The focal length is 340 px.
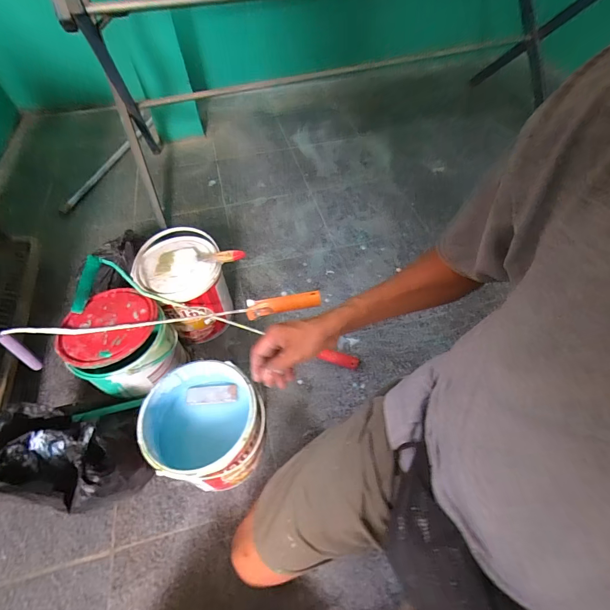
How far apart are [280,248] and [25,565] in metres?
0.876

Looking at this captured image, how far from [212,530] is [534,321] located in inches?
24.65

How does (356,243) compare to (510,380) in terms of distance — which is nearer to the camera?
(510,380)

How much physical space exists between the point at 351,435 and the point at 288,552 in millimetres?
184

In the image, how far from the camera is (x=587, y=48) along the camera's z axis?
1.319 meters

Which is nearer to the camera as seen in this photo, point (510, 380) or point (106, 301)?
point (510, 380)

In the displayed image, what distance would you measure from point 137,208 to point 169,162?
1.021 ft

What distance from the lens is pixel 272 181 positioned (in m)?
1.243

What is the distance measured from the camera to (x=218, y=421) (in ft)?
2.013

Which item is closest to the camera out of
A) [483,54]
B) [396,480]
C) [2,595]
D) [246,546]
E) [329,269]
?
[396,480]

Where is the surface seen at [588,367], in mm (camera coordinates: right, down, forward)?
(187, 41, 222)

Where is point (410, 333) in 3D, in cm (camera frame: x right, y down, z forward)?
(26.5, 7.3, 84.1)

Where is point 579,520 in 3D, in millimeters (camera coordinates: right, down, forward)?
(196, 154, 239)

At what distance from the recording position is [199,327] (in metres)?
0.785

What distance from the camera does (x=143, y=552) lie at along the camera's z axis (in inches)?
23.20

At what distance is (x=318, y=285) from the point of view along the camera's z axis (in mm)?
941

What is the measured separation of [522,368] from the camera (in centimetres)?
28.3

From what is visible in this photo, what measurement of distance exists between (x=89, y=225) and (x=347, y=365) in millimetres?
997

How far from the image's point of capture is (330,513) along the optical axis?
1.462 ft

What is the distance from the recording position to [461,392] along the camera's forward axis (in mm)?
359

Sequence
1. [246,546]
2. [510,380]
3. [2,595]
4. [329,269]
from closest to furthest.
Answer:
1. [510,380]
2. [246,546]
3. [2,595]
4. [329,269]

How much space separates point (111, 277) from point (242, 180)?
0.642 m

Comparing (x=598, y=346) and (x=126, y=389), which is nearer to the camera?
(x=598, y=346)
